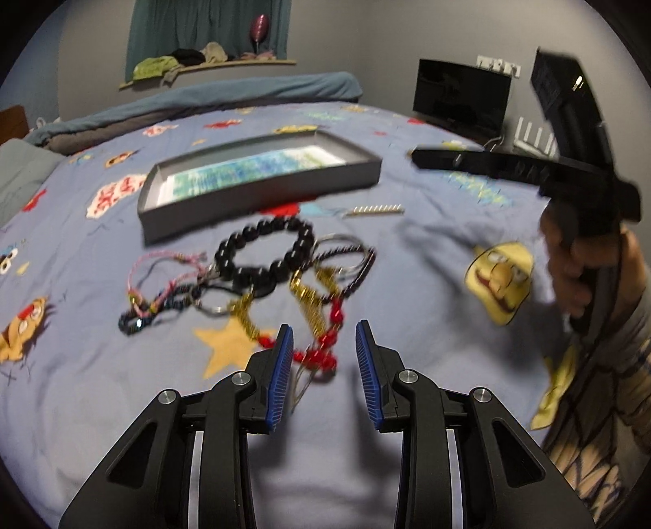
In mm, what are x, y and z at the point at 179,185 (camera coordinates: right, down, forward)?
(-218, -124, 312)

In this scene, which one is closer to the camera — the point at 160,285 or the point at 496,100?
the point at 160,285

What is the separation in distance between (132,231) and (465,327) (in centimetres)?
34.7

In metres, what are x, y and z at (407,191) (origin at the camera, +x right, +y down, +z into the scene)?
(0.106, -0.101, 0.306)

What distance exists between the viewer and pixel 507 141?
1057mm

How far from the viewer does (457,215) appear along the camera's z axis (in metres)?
0.268

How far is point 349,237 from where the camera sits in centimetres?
22.5

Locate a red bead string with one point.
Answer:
(326, 346)

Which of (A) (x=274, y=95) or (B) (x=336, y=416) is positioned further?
(A) (x=274, y=95)

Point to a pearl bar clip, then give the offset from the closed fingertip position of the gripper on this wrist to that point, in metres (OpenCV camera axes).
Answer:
(374, 210), offset (0.052, -0.097, 0.125)

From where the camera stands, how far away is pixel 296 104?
39.24 inches

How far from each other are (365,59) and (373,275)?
2689 mm

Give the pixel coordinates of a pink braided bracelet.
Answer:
(163, 265)

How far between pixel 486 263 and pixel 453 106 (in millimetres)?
1594

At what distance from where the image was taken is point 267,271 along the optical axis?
0.177m

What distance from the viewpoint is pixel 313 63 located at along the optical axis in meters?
1.845

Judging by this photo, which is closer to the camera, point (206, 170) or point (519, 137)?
point (206, 170)

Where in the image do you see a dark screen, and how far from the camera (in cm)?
(460,96), 113.2 cm

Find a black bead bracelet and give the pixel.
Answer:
(265, 252)

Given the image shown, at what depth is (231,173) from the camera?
13.25 inches

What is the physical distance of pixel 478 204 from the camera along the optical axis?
30.9 cm

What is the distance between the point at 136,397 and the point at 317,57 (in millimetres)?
2750
